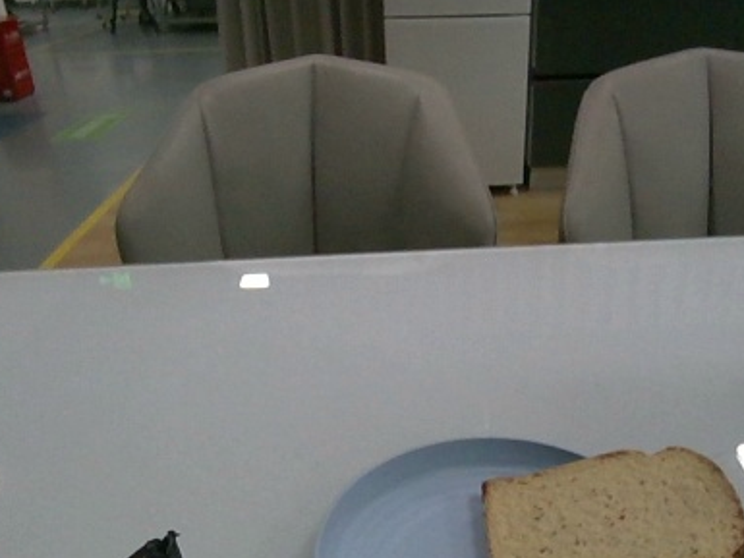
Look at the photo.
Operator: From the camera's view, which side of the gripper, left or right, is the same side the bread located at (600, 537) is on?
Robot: Right
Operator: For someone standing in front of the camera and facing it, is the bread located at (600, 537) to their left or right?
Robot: Left
